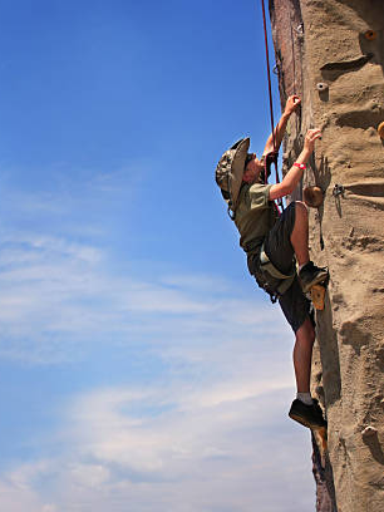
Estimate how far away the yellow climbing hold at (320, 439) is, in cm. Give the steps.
Opposite edges: (318, 426), (324, 453)
Real size ≈ 21.5 cm
Size in pixels = √((324 - 318)² + (453 - 426)²) = 28 px
Focal length ≈ 820 px
Depth = focal length × real size / size in pixels = 820 × 21.5 / 28 = 629.6 cm
